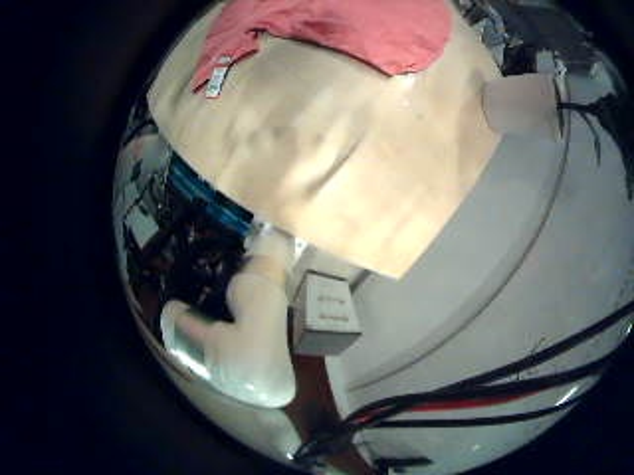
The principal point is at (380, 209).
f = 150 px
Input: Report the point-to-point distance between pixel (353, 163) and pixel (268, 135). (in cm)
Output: 16.1 centimetres
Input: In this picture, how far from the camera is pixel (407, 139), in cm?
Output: 28.2 centimetres
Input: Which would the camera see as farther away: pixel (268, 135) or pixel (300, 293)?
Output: pixel (300, 293)
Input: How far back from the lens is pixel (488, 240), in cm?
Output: 65.5 centimetres
